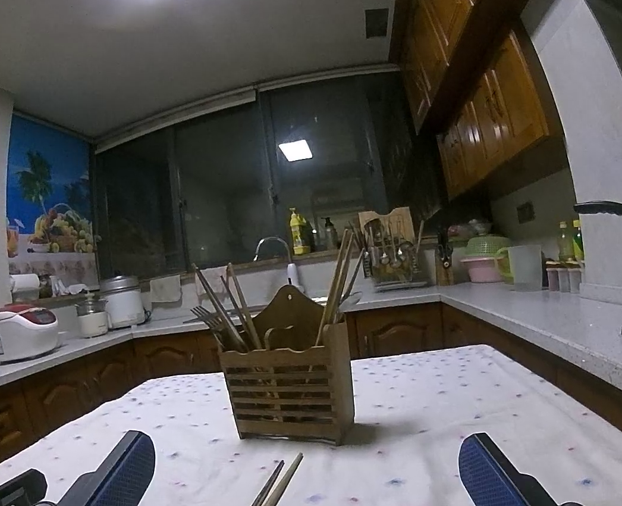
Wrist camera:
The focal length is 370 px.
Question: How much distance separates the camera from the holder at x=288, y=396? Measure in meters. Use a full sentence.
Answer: From the lens, the holder at x=288, y=396 is about 0.39 meters away.

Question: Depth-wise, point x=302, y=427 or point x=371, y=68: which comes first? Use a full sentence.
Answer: Between point x=302, y=427 and point x=371, y=68, the one more in the foreground is point x=302, y=427.

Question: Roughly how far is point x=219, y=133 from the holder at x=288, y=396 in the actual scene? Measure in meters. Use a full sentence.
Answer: Between point x=219, y=133 and the holder at x=288, y=396, the distance is 2.28 meters.

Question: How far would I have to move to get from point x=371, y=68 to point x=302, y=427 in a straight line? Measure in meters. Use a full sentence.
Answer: Taking depth into account, point x=371, y=68 and point x=302, y=427 are 2.34 meters apart.

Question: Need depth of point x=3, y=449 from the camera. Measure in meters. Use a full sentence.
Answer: Seen from the camera, point x=3, y=449 lies at a depth of 0.70 meters.

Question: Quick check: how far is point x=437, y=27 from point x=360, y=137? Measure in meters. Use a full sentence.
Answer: The straight-line distance between point x=437, y=27 and point x=360, y=137 is 1.05 meters.

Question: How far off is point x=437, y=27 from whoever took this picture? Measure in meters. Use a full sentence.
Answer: Point x=437, y=27 lies at roughly 1.21 meters from the camera.

